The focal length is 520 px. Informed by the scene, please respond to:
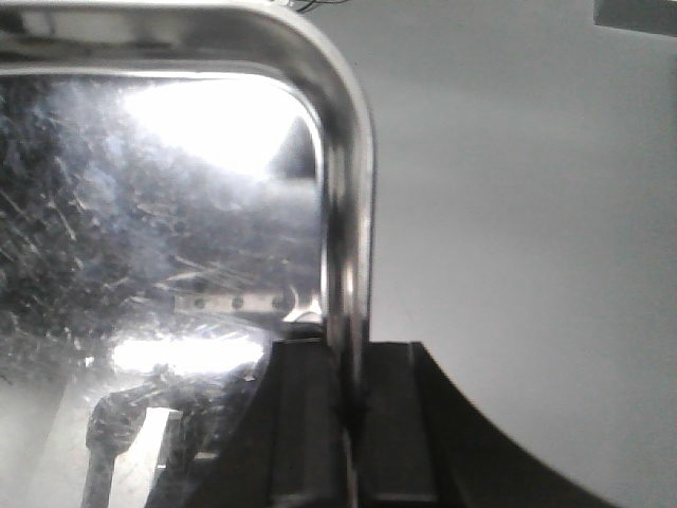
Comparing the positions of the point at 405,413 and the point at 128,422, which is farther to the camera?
the point at 128,422

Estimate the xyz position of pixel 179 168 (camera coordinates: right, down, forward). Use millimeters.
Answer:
(-39, -17, 127)

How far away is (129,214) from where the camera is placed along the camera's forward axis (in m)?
0.127

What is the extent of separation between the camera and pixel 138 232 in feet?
0.418

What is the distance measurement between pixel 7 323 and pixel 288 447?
0.095 m

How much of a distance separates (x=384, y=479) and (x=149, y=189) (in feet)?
0.284

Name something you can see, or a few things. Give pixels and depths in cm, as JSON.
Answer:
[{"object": "tray", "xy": [160, 211], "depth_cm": 12.7}]

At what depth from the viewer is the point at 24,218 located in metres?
0.131

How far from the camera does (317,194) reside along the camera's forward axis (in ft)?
0.425

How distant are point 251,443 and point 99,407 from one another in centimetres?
7.1

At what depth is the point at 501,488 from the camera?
64 millimetres

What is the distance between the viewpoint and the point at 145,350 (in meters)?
0.129

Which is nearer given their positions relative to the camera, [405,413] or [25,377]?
[405,413]

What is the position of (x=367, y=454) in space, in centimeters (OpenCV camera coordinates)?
(0.4, 3.2, 7.9)

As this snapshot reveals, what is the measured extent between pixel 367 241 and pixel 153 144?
5.7 centimetres

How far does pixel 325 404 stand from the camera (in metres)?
0.090

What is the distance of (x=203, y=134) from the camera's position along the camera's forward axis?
0.128 metres
